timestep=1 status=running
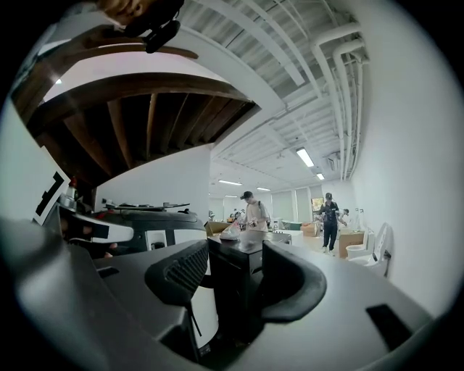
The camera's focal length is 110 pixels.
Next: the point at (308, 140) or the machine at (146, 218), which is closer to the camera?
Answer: The machine at (146, 218)
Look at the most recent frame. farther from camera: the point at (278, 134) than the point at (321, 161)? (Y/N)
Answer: N
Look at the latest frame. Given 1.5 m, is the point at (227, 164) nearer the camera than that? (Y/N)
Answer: N
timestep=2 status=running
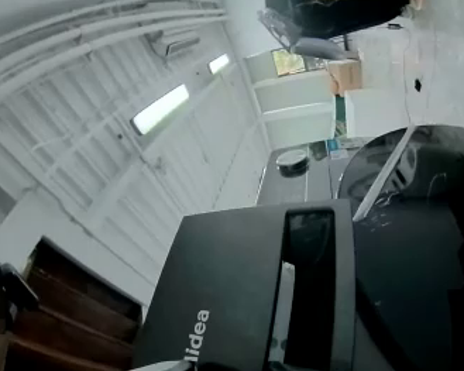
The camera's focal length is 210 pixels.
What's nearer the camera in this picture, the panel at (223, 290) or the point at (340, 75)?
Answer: The panel at (223, 290)
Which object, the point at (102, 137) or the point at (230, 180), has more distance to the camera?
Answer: The point at (230, 180)
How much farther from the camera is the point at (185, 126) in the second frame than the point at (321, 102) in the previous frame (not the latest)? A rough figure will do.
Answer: 2.3 m
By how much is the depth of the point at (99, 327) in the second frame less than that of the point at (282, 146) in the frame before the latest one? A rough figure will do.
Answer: 0.9 m
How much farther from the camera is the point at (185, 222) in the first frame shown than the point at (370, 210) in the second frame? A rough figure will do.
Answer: 0.3 m
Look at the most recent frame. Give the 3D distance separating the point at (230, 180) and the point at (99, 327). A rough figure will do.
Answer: 3.8 m
